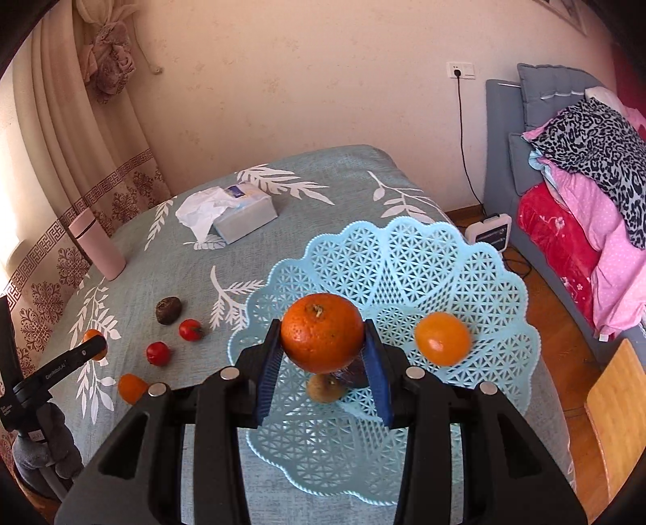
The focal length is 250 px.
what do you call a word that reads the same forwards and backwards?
a palindrome

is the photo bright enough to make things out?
yes, it's well lit

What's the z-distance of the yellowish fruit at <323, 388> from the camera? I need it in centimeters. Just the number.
16.2

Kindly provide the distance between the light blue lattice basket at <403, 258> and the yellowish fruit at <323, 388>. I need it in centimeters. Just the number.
13.3

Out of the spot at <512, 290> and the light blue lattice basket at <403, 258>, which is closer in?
spot at <512, 290>

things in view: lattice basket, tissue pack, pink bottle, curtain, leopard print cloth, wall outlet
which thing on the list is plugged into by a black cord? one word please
outlet

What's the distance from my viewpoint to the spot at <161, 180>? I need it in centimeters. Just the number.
95.4

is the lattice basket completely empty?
no, there's fruit in it

